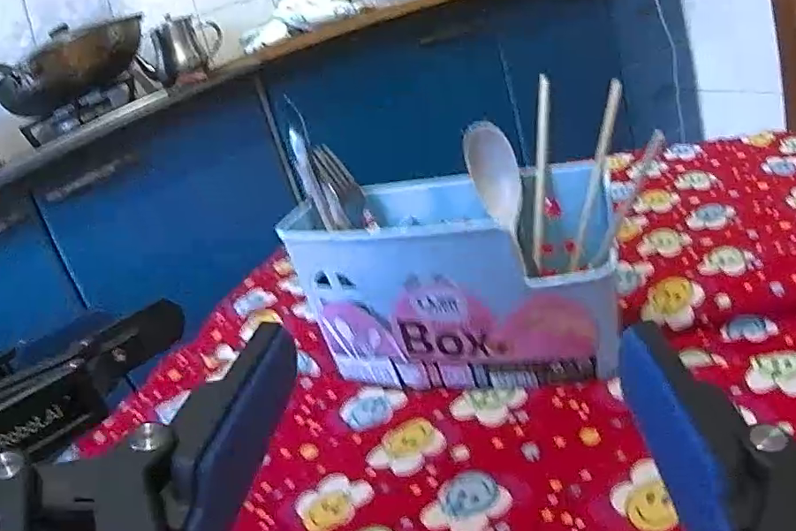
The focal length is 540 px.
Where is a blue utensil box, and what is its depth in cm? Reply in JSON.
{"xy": [454, 296], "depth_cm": 28.2}
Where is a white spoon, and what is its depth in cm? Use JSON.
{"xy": [494, 177], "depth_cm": 30.8}
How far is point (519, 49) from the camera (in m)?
1.07
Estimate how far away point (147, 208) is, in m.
0.68
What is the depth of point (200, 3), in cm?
113.0
